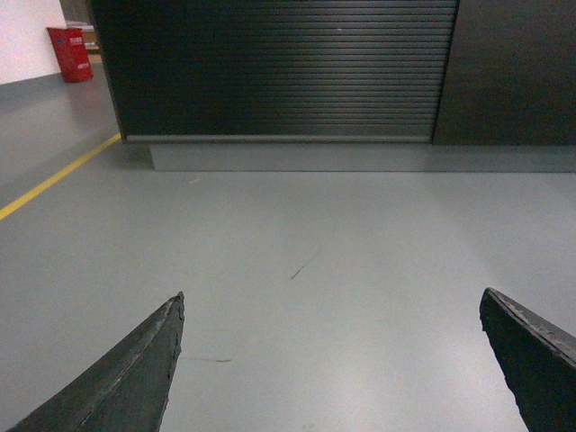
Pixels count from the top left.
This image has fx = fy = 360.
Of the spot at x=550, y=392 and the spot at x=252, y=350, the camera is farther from the spot at x=252, y=350.
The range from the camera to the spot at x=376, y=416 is 68 cm.
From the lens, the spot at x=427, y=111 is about 149 cm away.
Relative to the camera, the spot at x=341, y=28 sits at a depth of 135 cm.
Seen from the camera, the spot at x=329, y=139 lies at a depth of 158 cm.
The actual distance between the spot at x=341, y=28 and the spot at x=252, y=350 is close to 118 cm.
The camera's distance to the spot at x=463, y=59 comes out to 137 cm.
